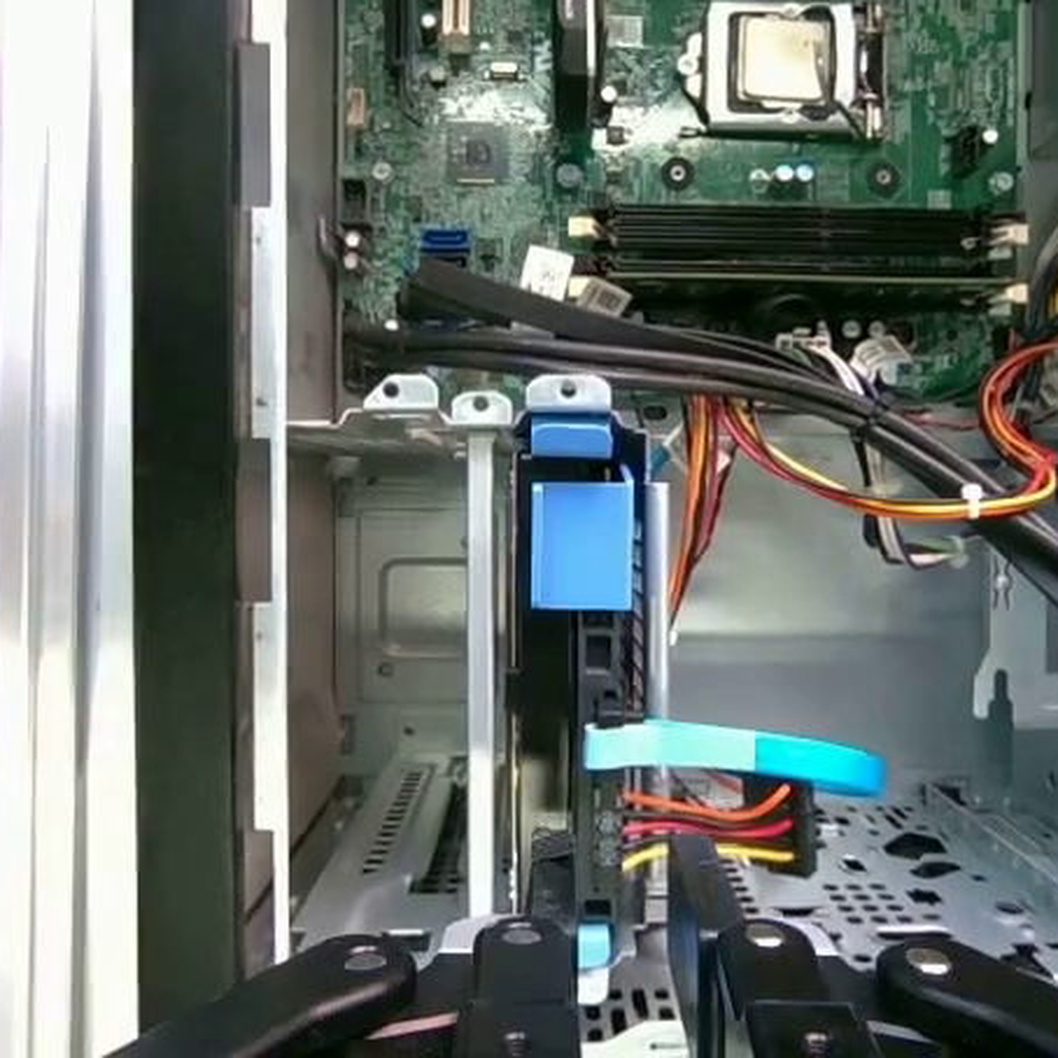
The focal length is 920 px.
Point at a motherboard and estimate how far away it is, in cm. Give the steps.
Position in the image: (732, 136)
Opposite edges: (343, 153), (1016, 165)
Span in pixels = sqrt((1016 - 343)**2 + (165 - 153)**2) = 673 px
Physical span ~ 24.5 cm
Distance from the camera = focal length * physical span / span in pixels = 920 * 24.5 / 673 = 33.5 cm
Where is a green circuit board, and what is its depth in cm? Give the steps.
Position in the image: (457, 143)
Opposite edges: (346, 129), (1017, 129)
Span in pixels = 1017 - 346 = 671 px
Physical span ~ 24.5 cm
Distance from the camera = focal length * physical span / span in pixels = 920 * 24.5 / 671 = 33.6 cm
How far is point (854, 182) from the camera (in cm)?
33.3
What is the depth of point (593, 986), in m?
0.19
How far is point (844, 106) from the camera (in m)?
0.33
